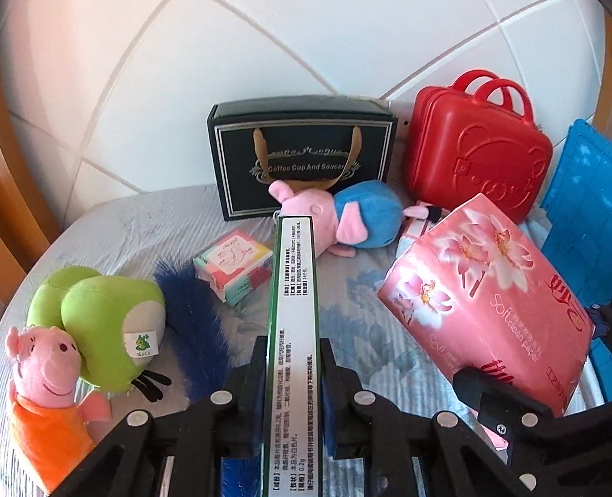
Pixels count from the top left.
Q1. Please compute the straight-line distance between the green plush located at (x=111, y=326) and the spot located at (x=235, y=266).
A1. 15.9 cm.

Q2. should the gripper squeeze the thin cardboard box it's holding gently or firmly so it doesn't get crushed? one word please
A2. gently

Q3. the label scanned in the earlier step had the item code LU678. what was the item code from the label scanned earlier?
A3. it was LU678

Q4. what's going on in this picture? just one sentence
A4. a black gripper is holding a slim box with printed text above a cloth-covered surface scattered with plush toys and various packages.

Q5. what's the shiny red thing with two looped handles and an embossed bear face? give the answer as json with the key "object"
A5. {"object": "toy suitcase"}

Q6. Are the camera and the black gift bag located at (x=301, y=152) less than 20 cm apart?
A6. No.

